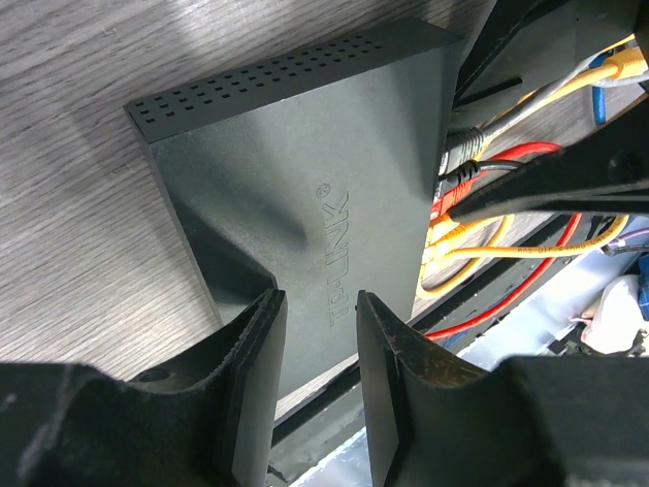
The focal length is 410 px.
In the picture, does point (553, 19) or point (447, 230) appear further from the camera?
point (447, 230)

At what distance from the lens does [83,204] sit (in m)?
0.115

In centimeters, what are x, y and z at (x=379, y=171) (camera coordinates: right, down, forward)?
(1.9, -2.5, 14.1)

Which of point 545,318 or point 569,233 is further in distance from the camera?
point 545,318

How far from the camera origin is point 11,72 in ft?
0.290

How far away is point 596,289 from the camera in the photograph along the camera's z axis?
28.99 inches

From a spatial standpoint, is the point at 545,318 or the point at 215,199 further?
the point at 545,318

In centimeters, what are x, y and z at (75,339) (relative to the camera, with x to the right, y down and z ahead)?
(-8.9, 3.4, 14.3)

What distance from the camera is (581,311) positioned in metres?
0.799

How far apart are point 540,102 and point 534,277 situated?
0.209 metres

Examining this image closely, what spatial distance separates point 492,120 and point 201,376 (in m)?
0.171

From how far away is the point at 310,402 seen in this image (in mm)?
323

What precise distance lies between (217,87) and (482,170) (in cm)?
14.1

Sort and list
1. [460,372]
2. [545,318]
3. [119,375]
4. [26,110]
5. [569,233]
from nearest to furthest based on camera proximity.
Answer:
[460,372] < [26,110] < [119,375] < [569,233] < [545,318]

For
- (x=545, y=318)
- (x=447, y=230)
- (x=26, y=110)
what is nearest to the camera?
(x=26, y=110)

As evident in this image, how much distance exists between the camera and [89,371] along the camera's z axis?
34mm

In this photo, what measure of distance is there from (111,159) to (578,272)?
611 millimetres

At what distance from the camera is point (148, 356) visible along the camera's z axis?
0.170 metres

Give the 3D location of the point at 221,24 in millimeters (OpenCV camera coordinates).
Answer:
(-27, -58, 107)

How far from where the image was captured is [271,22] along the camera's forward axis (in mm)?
114

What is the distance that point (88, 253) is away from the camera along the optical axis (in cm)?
12.5

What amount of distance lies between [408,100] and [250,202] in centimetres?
5.9

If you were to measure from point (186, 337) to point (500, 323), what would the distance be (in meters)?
0.396
